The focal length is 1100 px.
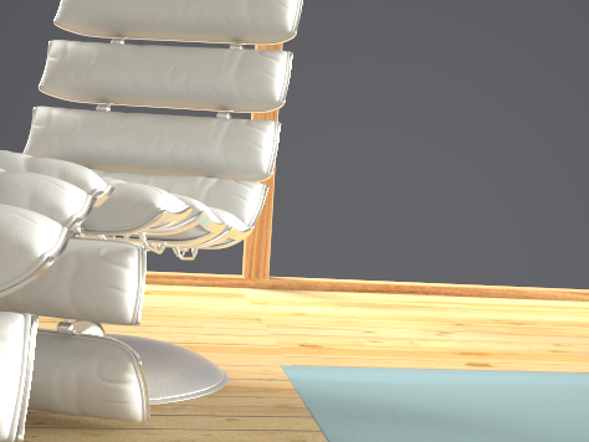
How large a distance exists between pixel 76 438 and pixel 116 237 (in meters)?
0.47

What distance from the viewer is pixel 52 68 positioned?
2.45 metres

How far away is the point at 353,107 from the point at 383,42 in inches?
9.2

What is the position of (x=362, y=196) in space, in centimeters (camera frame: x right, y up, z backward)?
(23, 8, -364)

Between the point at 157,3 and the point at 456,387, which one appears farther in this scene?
the point at 157,3

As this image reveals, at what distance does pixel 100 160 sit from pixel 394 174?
1.48m

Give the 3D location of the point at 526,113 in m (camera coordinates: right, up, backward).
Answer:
(0.79, 0.36, -3.70)

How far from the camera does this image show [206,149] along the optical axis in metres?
2.29

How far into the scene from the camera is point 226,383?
7.07 feet

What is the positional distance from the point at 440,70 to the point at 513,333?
3.48 ft

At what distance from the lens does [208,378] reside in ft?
6.91

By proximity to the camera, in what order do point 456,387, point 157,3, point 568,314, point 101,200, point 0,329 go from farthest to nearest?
1. point 568,314
2. point 157,3
3. point 456,387
4. point 101,200
5. point 0,329

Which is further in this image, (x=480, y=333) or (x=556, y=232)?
(x=556, y=232)

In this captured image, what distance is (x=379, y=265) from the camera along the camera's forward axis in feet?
12.0

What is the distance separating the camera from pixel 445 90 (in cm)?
366

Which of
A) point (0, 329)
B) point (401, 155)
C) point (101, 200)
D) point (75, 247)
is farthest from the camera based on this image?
point (401, 155)

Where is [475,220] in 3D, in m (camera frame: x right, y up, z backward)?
(0.61, 0.00, -3.71)

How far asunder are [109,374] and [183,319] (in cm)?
116

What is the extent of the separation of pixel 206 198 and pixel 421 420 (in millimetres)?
632

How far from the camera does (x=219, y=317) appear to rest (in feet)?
9.72

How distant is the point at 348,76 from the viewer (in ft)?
11.8

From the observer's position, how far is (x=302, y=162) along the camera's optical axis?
3608 mm

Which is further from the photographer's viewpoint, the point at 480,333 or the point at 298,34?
the point at 298,34
